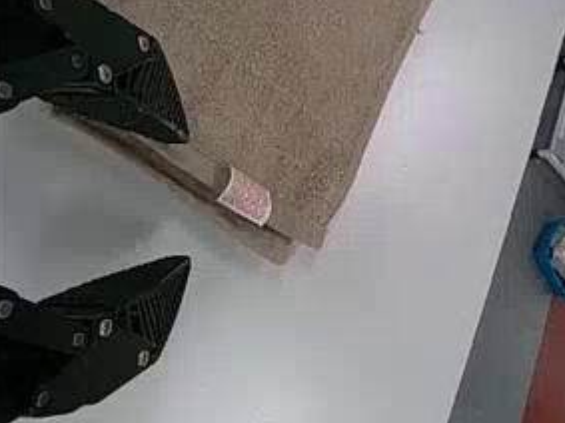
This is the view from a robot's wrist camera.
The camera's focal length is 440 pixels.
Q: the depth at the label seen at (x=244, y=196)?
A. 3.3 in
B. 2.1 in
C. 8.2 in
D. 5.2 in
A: C.
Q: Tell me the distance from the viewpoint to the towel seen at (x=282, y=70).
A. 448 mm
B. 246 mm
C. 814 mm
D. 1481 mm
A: B.
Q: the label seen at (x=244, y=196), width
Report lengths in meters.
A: 0.019 m
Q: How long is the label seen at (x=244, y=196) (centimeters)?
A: 2.7 cm
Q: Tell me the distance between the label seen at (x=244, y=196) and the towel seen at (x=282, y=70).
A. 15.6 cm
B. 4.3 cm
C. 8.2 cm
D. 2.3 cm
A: C.
